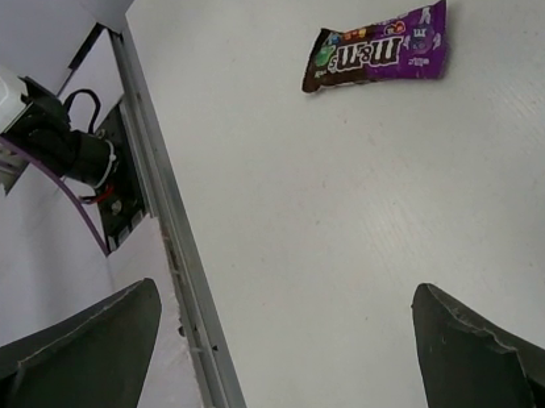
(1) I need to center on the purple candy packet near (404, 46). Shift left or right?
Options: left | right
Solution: right
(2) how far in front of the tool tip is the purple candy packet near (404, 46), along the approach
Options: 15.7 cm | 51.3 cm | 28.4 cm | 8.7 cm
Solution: 28.4 cm
